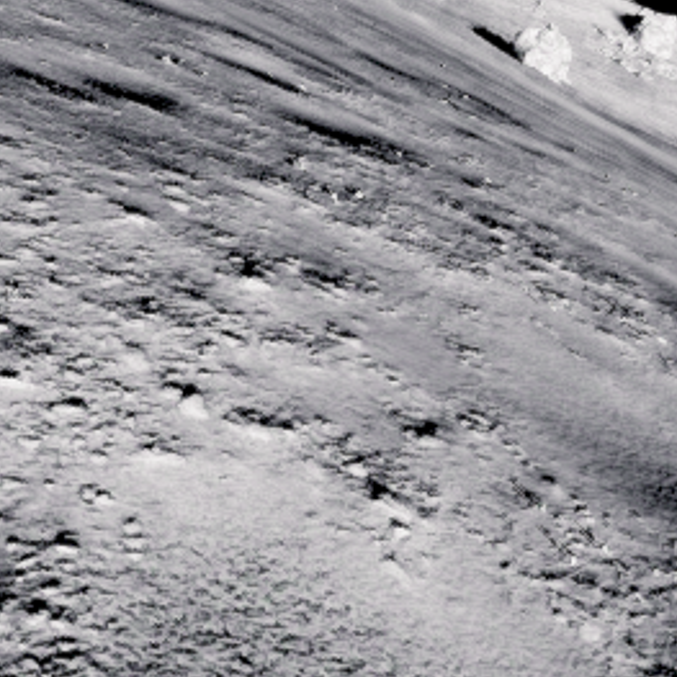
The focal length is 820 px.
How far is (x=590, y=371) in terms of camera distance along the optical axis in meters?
2.58

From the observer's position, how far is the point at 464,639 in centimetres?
126

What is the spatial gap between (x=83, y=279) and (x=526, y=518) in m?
1.03

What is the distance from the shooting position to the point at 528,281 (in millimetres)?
3260

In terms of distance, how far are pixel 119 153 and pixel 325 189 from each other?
887mm

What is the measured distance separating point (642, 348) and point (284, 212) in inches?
58.2

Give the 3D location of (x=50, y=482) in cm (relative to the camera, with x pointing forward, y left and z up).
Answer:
(122, 42, -21)

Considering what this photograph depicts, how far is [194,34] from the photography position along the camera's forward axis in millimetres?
5439

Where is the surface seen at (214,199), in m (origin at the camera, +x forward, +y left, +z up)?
(2.49, 0.36, 0.41)

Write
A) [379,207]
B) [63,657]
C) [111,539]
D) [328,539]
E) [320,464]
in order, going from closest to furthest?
[63,657] < [111,539] < [328,539] < [320,464] < [379,207]

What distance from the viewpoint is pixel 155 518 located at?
1.24 meters

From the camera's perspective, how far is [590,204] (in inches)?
248

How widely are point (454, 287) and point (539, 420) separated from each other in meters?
0.82

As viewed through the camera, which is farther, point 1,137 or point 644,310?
point 644,310

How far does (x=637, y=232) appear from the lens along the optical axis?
19.8 ft

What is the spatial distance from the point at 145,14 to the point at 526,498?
4672mm

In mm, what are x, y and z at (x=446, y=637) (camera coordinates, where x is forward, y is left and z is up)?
(1246, -169, -461)

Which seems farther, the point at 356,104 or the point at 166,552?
the point at 356,104

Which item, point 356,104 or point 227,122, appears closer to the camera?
point 227,122

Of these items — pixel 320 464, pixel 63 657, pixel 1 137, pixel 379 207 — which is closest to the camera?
pixel 63 657

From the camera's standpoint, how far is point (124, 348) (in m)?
1.59

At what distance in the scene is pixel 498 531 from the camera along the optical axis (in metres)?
1.53

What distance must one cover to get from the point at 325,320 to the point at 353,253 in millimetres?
621
